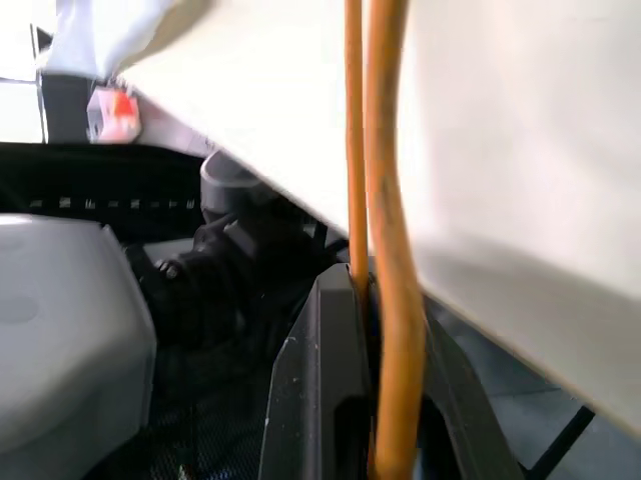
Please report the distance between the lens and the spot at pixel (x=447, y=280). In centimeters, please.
10.7
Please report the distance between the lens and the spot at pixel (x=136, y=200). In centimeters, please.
78.2
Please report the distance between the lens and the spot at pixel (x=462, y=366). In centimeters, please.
6.5
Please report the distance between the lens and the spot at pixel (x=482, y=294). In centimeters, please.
10.0
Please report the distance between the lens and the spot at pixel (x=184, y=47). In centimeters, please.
24.6
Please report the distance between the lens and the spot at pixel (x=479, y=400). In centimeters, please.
6.1
